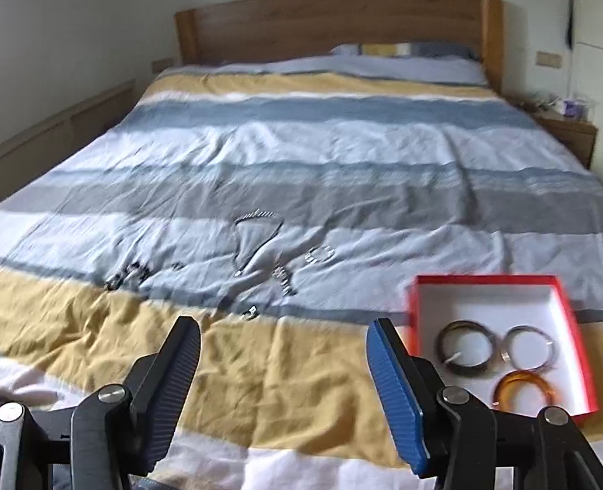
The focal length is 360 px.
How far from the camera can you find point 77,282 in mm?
507

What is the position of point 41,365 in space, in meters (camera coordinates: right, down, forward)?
(-0.348, 0.168, 0.376)

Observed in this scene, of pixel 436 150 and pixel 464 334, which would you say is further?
pixel 436 150

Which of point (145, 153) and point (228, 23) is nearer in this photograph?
point (145, 153)

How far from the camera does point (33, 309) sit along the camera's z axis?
0.468 m

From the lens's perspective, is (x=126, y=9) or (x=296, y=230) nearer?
(x=296, y=230)

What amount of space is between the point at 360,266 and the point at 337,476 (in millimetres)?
305

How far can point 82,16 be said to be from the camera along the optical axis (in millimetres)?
1502

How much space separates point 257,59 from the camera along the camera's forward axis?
1854 mm

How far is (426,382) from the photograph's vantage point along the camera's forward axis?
8.4 cm

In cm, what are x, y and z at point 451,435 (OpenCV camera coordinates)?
(3.3, 4.1, 6.6)

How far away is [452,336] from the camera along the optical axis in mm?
400

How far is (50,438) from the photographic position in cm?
5.7

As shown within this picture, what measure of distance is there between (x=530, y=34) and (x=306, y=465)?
7.298ft

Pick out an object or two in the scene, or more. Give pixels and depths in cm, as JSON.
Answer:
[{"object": "striped duvet", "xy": [99, 335], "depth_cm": 43.3}, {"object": "red box", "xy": [561, 301], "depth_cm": 37.3}]

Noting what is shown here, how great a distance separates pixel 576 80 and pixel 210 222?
84.15 inches

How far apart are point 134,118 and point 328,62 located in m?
0.939

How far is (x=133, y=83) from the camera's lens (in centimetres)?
210.6
